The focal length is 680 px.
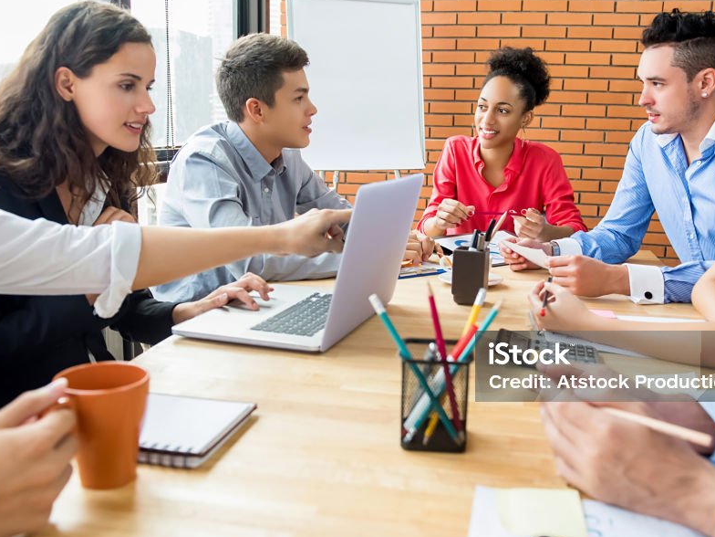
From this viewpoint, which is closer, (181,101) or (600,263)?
(600,263)

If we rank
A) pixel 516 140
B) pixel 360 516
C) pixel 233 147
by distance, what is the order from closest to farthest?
pixel 360 516
pixel 233 147
pixel 516 140

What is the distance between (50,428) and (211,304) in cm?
77

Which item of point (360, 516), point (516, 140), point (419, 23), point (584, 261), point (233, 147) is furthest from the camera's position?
point (419, 23)

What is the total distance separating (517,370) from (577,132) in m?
3.60

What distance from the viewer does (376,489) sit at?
28.7 inches

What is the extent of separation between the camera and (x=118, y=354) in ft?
8.31

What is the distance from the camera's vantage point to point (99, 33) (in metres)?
1.56

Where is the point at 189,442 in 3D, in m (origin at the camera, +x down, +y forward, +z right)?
(0.20, 0.80, -0.19)

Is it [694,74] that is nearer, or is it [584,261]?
[584,261]

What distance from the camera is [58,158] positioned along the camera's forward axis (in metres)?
1.49

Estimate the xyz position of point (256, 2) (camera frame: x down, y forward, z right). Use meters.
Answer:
(-1.63, 4.19, -0.62)

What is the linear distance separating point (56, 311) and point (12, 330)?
0.27 feet

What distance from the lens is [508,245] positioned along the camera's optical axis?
198 centimetres

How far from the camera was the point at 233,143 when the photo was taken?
219cm

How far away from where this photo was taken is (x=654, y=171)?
8.06 ft

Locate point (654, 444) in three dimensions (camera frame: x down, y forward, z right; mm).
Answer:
(182, 694, 308)

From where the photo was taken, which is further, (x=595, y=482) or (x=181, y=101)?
(x=181, y=101)

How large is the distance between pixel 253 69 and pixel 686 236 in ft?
5.36

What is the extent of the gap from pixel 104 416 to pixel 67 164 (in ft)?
3.22

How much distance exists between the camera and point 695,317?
150 centimetres

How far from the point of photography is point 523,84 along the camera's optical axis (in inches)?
125

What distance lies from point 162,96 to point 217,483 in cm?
270
